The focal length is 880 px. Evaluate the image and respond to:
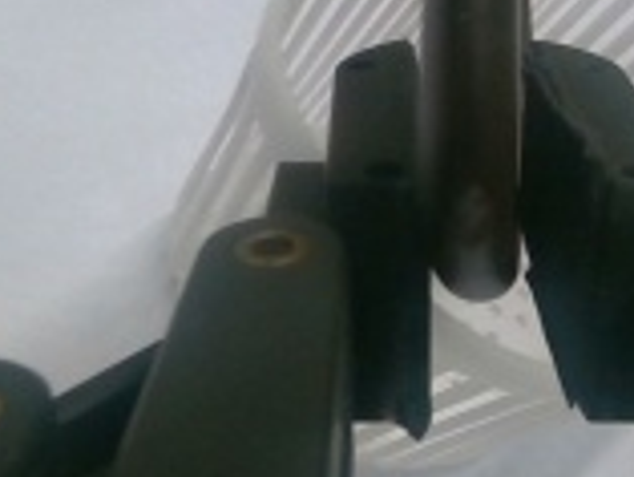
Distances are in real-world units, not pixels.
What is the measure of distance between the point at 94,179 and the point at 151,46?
0.043m

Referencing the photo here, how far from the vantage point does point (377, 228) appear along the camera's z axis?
8.7 centimetres

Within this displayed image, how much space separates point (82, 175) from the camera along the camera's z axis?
212mm

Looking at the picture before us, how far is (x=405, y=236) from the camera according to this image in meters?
0.088

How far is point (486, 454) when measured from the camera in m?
0.219

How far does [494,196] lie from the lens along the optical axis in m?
0.089

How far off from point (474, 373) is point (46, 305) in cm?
10.8

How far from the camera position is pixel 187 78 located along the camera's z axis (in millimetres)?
234

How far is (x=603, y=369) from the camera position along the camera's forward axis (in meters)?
0.087

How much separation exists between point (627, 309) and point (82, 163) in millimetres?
156

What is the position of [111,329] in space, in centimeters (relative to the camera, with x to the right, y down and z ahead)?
(-4.4, 2.0, 19.9)

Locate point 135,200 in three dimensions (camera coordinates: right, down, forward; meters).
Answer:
(-0.042, -0.009, 0.214)

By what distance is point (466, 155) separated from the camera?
0.290 feet

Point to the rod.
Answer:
(474, 22)
